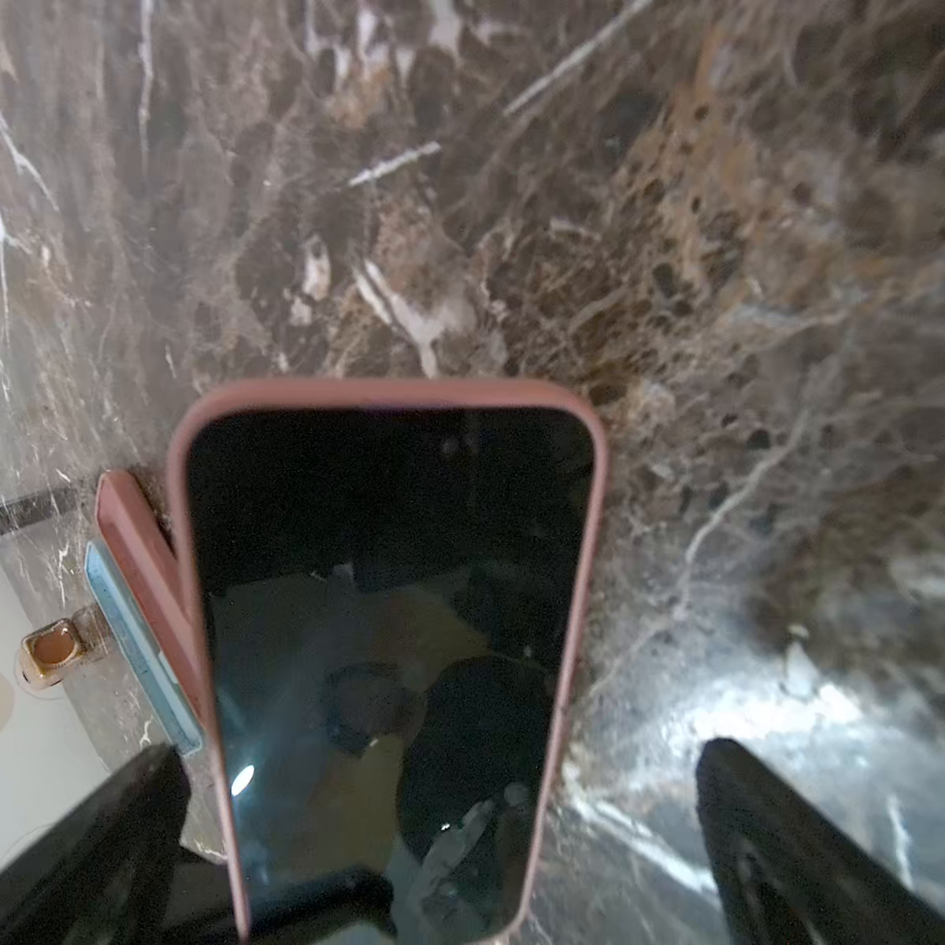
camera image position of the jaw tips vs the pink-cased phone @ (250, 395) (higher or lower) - lower
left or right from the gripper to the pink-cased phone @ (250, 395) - left
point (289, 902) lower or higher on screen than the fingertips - lower
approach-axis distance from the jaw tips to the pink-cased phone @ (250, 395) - 0.5 in
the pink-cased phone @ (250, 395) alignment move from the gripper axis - left 1.1 in, up 2.4 in
